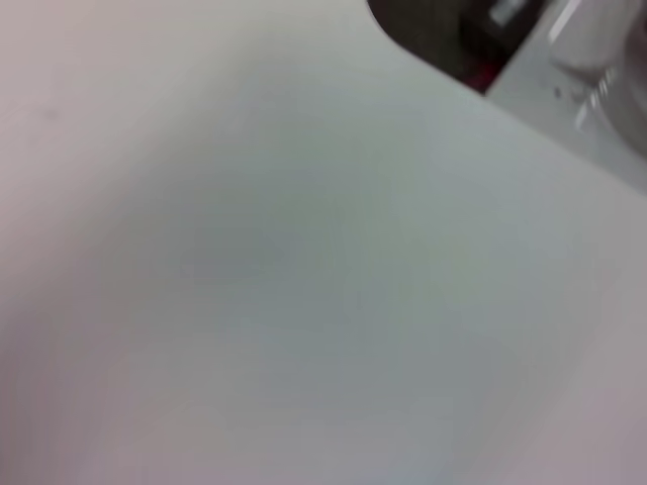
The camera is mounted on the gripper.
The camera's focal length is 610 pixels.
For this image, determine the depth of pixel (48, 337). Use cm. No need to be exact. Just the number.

27

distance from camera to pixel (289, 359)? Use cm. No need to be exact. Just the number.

24

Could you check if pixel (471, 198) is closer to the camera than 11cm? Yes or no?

no

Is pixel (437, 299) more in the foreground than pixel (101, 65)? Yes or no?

yes

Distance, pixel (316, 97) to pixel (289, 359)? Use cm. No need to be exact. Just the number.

11

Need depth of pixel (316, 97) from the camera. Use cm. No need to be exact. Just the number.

26

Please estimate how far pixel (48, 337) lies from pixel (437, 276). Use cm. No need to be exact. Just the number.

17

